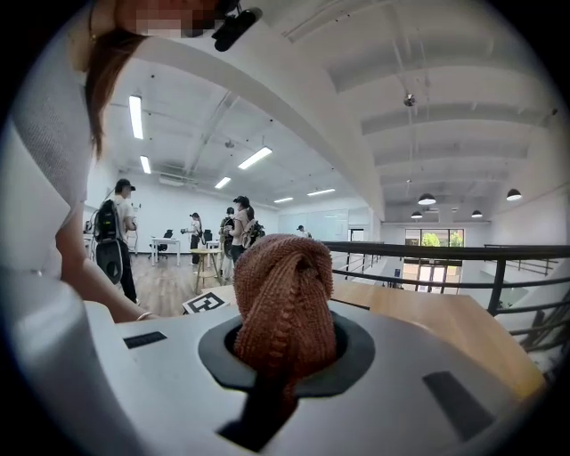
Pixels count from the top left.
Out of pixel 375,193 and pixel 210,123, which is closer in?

pixel 210,123

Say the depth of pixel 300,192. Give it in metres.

7.13 m

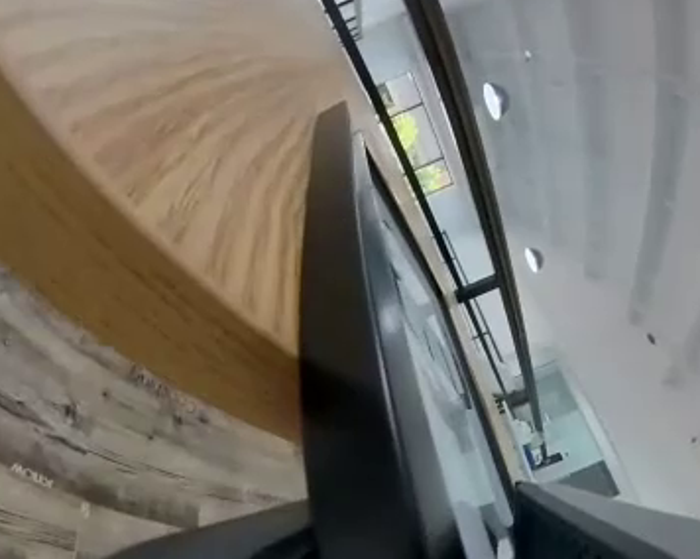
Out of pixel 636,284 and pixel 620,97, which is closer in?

pixel 620,97

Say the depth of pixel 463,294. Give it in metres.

1.26 m

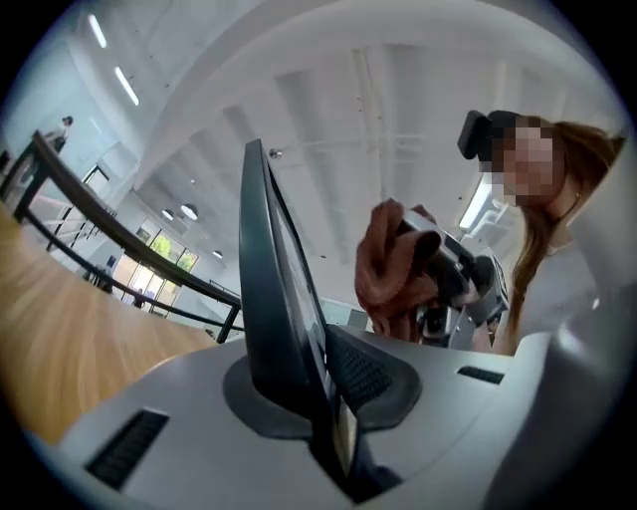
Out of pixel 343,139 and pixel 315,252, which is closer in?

pixel 343,139

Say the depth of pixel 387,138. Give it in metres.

1.88 m

